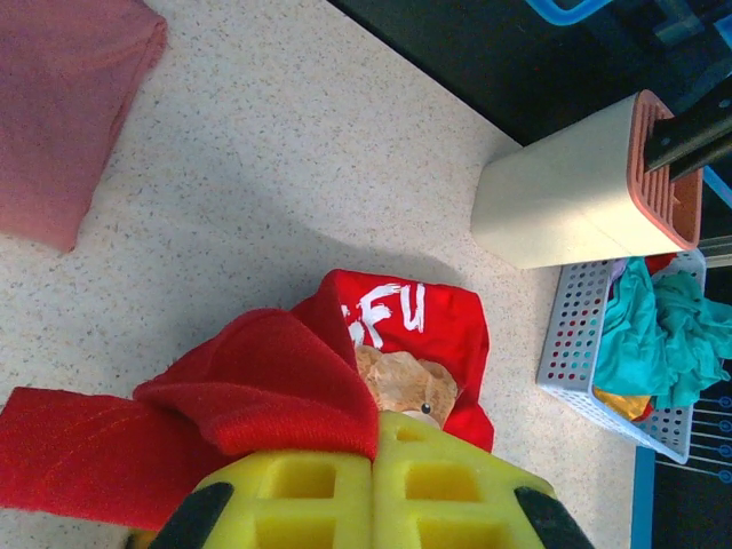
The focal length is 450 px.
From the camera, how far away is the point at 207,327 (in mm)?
373

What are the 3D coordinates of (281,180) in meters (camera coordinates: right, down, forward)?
(-0.080, -0.090, 0.427)

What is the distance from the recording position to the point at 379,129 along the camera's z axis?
499 mm

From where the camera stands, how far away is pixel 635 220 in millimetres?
404

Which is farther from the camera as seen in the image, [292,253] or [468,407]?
[468,407]

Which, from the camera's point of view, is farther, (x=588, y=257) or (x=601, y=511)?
(x=601, y=511)

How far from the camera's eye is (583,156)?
1.433 feet

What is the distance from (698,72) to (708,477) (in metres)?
0.589

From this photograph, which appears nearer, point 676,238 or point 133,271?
point 133,271

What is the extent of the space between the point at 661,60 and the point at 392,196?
31.8 centimetres

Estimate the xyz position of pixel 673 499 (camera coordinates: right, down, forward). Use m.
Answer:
(0.488, 0.358, 0.700)

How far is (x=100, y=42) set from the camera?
32.9 cm

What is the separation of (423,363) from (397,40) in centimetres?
37.1

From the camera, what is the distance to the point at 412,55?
535mm

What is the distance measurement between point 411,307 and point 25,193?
1.060 feet

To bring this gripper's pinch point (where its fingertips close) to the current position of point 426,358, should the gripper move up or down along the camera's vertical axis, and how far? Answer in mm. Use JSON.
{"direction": "down", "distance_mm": 52}

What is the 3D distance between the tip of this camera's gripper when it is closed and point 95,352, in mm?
311

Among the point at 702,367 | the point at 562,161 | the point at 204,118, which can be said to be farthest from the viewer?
the point at 702,367

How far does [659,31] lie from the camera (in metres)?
0.439

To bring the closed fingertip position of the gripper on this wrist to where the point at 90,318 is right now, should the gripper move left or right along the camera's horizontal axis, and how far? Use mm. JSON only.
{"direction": "left", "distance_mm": 206}

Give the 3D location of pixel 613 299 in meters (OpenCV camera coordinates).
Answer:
(0.311, 0.032, 0.555)

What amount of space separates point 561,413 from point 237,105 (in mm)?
557

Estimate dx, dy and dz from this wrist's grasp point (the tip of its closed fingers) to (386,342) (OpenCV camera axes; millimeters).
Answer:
(18, 32, 337)

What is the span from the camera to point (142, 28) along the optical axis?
342 mm

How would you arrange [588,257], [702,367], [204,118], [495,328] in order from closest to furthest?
[204,118] < [588,257] < [495,328] < [702,367]

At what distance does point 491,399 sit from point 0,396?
473mm

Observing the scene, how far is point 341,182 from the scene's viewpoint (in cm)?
46.3
